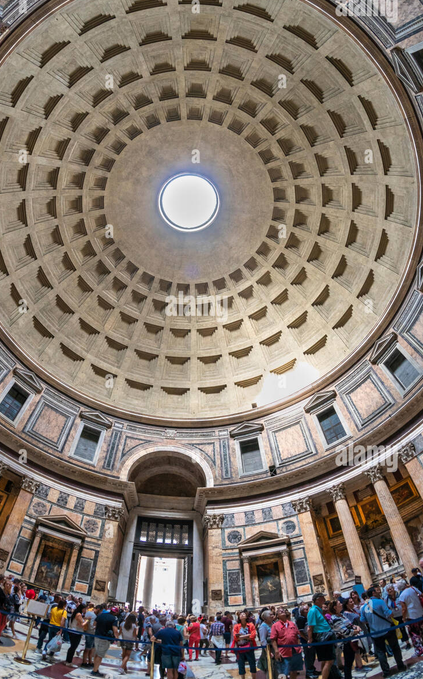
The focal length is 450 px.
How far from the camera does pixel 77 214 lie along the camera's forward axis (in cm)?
3078

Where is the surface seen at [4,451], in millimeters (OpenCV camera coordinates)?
(-10723, 5804, 23057)

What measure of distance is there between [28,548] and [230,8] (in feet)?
93.6

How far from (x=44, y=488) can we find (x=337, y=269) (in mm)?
22445

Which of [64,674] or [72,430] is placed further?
[72,430]

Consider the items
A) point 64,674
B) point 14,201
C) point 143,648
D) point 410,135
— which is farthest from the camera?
point 14,201

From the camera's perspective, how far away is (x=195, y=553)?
87.9 ft

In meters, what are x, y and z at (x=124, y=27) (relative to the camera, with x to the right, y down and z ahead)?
(-4.58, -16.47, 23.38)

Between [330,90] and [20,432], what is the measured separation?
2589 cm

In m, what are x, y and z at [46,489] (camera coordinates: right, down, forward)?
(-8.70, 7.89, 23.58)

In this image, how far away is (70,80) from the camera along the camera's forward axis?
82.3ft

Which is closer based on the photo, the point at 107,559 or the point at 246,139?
the point at 107,559

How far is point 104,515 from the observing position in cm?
2438

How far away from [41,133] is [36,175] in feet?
8.43

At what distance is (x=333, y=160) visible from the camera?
2849cm

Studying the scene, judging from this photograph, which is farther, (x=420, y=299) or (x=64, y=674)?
(x=420, y=299)

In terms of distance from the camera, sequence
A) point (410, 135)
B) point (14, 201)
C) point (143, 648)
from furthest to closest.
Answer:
point (14, 201), point (410, 135), point (143, 648)

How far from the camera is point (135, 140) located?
30.5m

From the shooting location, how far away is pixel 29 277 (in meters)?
29.0

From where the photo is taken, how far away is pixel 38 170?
1080 inches

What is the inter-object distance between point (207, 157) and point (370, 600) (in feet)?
96.5

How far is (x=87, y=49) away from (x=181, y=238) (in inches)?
544

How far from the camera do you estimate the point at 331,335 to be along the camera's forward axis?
1192 inches
